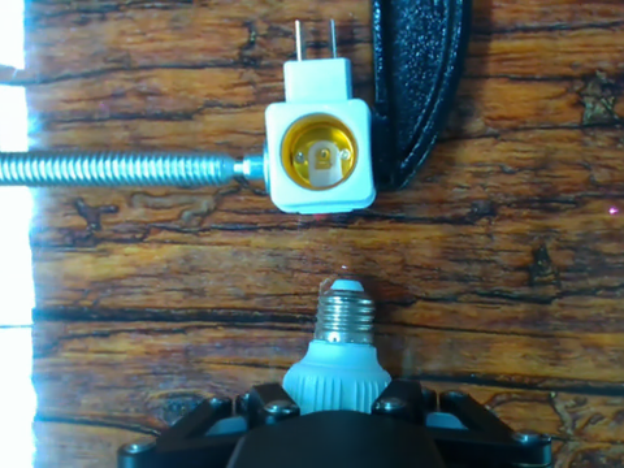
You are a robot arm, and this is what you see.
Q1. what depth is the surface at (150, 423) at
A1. 28.6 cm

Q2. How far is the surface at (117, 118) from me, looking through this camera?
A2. 26.6 cm

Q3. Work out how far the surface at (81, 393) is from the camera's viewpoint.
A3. 28.6 cm

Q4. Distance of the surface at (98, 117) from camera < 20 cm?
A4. nope

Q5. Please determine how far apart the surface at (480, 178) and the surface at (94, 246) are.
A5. 17.8 cm

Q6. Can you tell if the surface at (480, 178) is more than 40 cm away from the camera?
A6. nope

